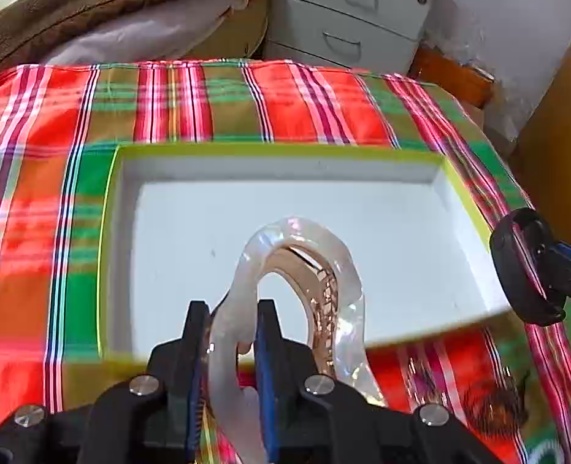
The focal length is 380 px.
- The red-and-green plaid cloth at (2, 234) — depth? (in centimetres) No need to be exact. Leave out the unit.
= 21
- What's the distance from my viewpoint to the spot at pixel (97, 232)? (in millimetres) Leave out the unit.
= 230
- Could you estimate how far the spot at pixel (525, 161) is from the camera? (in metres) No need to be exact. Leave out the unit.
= 1.24
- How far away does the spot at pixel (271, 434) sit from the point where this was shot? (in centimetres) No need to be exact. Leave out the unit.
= 7
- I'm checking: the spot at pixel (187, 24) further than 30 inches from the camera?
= no
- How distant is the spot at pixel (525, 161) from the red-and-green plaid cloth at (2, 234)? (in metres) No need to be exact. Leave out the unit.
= 1.57
